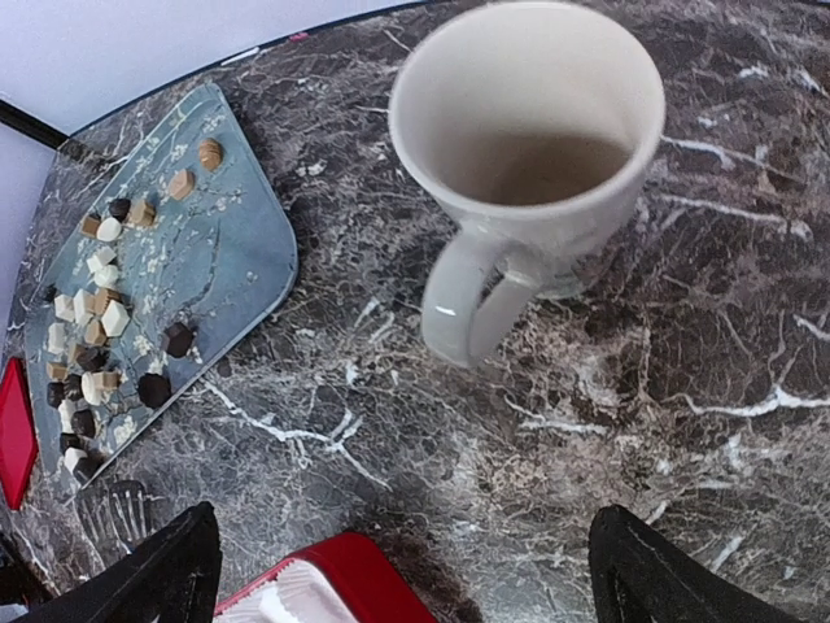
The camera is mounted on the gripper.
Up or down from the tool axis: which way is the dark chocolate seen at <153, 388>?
down
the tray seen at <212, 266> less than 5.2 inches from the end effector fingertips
no
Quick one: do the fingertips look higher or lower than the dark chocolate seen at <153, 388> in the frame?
lower
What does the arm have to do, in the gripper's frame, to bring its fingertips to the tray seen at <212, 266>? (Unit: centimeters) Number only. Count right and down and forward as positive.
-16.1, 2.9, 26.8
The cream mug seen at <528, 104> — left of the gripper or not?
no
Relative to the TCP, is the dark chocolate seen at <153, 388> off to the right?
no
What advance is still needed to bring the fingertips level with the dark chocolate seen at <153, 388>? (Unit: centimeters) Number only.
20.7
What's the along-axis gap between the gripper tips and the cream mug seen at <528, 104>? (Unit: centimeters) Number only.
13.6
